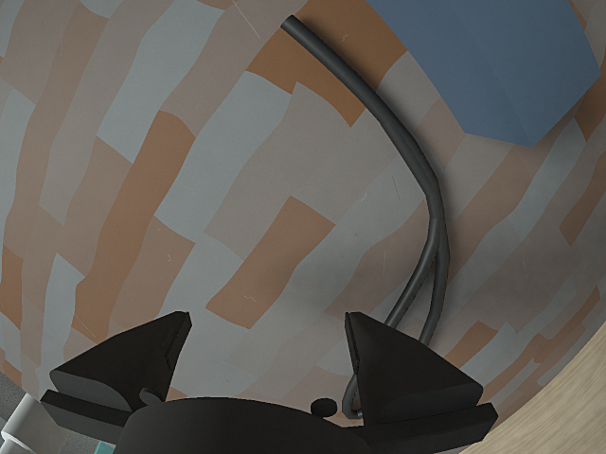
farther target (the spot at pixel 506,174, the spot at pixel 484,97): spot at pixel 506,174
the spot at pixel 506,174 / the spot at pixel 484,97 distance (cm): 6
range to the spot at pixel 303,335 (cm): 15
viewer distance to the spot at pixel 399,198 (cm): 12
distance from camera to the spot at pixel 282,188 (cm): 12
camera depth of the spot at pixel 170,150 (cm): 11
